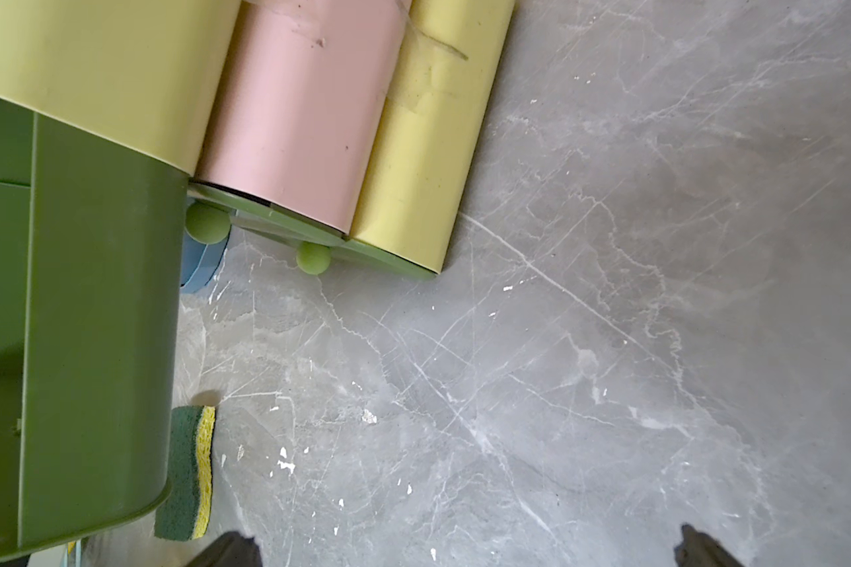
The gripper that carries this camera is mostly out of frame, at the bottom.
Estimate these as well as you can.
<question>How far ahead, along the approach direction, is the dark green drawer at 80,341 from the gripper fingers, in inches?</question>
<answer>2.5in along the approach axis.</answer>
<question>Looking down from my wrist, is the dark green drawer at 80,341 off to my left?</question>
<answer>Yep.</answer>
